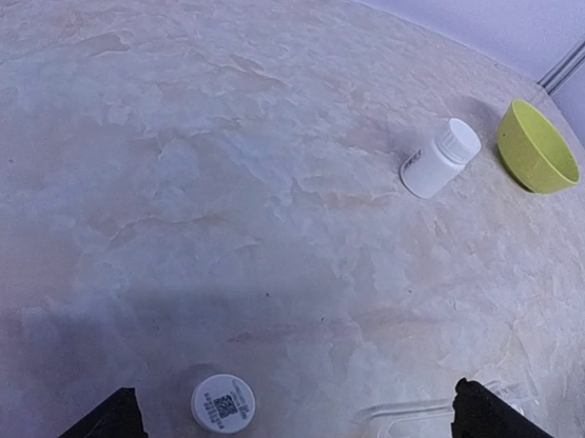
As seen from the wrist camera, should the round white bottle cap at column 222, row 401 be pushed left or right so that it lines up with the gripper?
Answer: right
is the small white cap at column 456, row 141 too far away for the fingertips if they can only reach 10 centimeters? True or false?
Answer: true
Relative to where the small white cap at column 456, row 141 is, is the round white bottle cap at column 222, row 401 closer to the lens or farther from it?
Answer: closer
